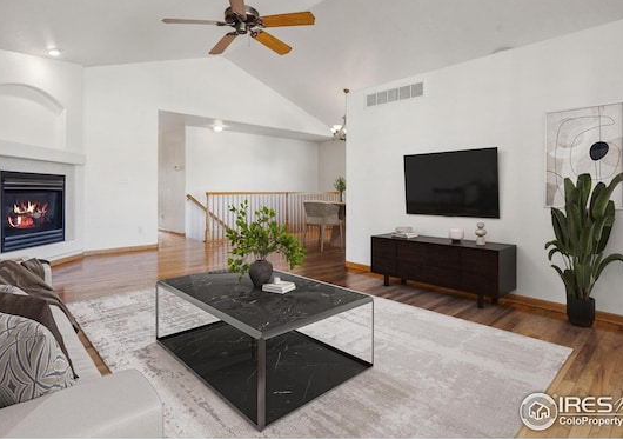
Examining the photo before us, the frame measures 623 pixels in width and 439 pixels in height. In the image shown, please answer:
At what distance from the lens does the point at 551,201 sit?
3.50 metres

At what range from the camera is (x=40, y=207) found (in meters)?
4.90

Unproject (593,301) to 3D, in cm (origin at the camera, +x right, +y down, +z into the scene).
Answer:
(228, 66, 313)

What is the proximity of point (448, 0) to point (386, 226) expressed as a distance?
2.87 meters

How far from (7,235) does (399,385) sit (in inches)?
195

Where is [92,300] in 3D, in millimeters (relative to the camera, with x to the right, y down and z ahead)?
(-2134, 783, 3395)

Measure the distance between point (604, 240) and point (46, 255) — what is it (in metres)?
6.24

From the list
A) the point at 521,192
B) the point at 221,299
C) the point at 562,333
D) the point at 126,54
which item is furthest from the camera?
the point at 126,54

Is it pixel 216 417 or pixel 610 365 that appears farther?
pixel 610 365

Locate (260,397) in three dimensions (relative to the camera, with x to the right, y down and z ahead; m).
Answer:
(-0.24, 0.81, 1.69)

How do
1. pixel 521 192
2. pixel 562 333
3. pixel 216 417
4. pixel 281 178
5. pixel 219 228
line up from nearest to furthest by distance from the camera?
pixel 216 417
pixel 562 333
pixel 521 192
pixel 219 228
pixel 281 178

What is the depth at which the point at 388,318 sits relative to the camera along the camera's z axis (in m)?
3.20

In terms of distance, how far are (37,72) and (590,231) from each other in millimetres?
6517

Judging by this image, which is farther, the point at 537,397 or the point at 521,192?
the point at 521,192

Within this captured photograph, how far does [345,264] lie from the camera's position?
536cm

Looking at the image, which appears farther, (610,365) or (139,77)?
(139,77)

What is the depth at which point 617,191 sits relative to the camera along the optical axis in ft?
10.4

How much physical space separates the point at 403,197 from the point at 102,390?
405cm

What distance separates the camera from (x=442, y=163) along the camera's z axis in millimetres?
4148

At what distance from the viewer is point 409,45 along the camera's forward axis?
17.6 feet

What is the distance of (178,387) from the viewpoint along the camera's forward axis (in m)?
2.00

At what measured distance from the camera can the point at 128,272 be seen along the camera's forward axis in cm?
458

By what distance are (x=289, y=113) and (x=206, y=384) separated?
757 cm
